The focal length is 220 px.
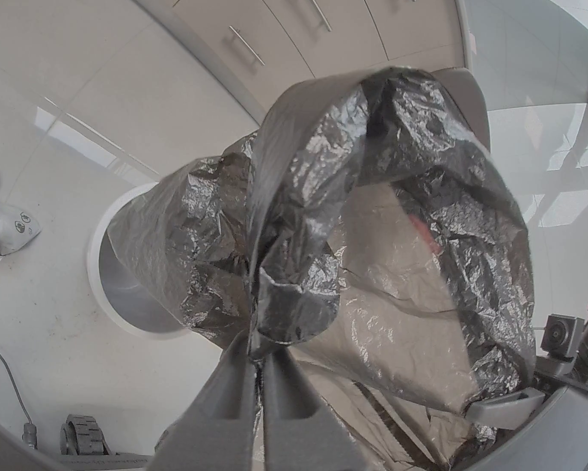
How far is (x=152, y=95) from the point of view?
457 mm

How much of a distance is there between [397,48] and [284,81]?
353 millimetres

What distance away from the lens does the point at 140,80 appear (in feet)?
1.37

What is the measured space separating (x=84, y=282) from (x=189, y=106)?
0.58 metres

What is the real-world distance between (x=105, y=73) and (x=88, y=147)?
0.21 m

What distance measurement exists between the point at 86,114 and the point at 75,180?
16.2cm

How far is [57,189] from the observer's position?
0.28m

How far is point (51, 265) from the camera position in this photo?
27.0 centimetres

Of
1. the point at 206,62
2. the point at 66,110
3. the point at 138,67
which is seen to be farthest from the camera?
the point at 206,62

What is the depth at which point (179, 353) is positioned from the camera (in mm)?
525

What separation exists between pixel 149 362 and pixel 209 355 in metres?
0.20

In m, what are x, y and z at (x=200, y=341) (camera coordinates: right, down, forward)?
(-0.269, 0.323, 0.591)

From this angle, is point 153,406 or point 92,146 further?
point 153,406

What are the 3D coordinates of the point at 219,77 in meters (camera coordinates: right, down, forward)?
(-0.254, -0.577, 0.656)

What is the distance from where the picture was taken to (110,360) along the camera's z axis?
361 mm

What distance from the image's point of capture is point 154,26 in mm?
422

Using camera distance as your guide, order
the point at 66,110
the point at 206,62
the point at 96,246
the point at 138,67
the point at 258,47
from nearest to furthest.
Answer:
1. the point at 96,246
2. the point at 66,110
3. the point at 138,67
4. the point at 258,47
5. the point at 206,62

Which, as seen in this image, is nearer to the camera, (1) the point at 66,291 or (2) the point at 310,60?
(1) the point at 66,291

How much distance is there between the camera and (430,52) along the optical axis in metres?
0.45

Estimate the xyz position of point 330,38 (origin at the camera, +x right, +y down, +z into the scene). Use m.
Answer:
(0.121, -0.520, 0.467)

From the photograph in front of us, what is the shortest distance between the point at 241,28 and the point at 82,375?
3.153 ft

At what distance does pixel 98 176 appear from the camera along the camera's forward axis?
35.6cm

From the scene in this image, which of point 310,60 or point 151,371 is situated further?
point 310,60
